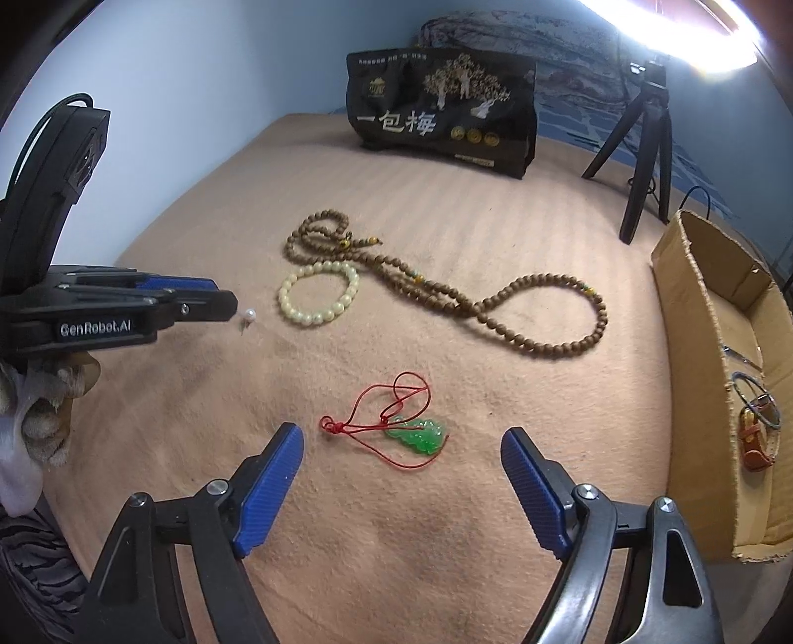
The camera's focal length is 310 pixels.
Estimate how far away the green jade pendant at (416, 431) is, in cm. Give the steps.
True size ~ 1.6 cm
Edge pixels: (409, 445), (424, 418)
Size in the image = sqrt((424 - 409)**2 + (445 - 418)**2) = 31 px
Depth = focal length * true size / size in the image = 310 * 1.6 / 31 = 16.0 cm
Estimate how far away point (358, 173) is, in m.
0.31
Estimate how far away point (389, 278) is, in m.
0.21
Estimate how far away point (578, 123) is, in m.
0.48
